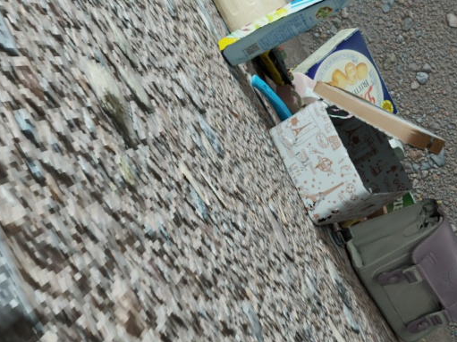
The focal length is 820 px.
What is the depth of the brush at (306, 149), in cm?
105.9
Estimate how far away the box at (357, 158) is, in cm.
97.8
